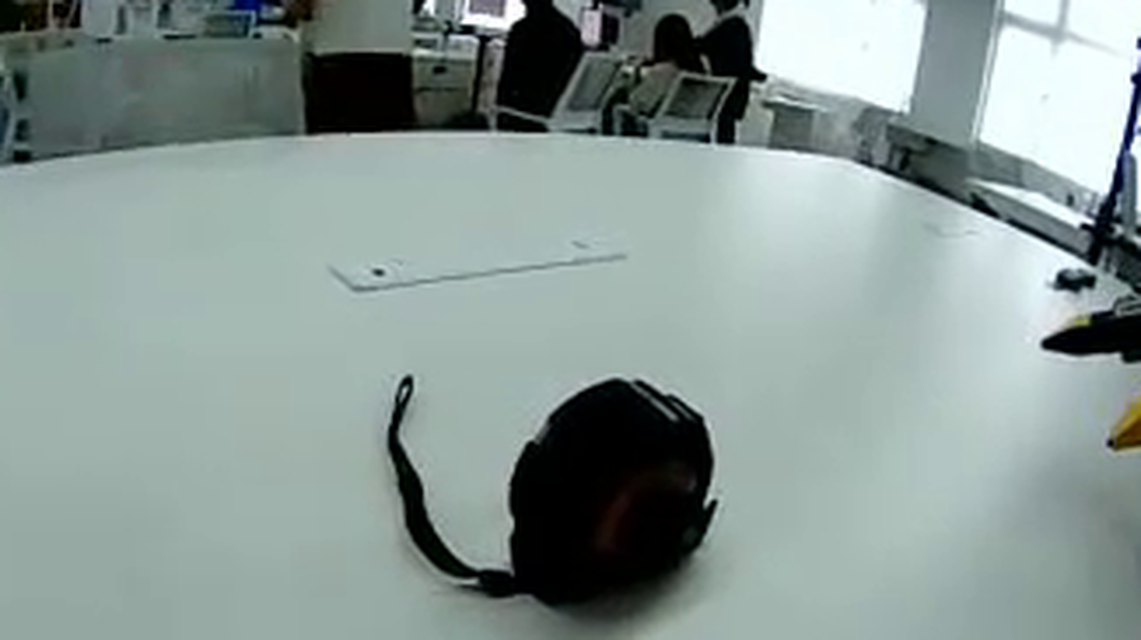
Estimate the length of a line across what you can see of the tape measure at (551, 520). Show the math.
Physical span ~ 8.0 cm
Edge pixels: (550, 603), (553, 410)
Span in pixels = sqrt((553 - 550)**2 + (603 - 410)**2) = 193 px
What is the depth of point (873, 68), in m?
5.28
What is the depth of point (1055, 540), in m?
0.37
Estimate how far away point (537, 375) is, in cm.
48.0
